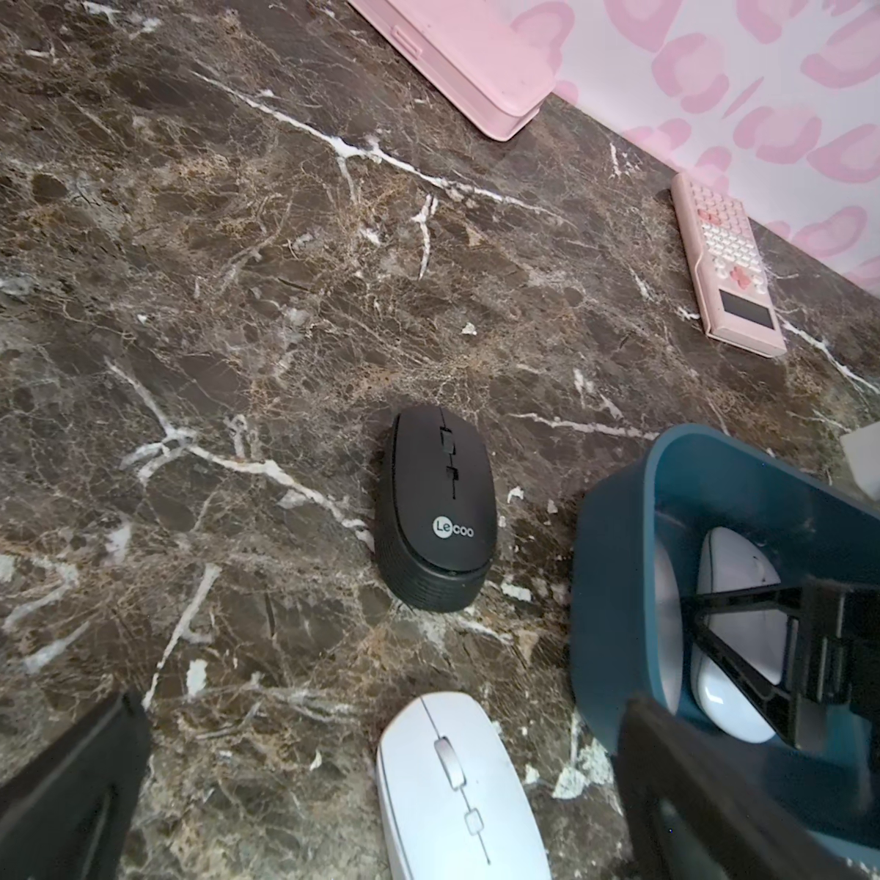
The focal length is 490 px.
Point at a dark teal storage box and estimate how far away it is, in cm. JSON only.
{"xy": [704, 481], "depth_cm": 28.2}
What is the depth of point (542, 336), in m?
0.331
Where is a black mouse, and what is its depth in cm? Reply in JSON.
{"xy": [435, 505], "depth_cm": 22.6}
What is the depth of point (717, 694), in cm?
24.6
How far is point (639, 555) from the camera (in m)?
0.215
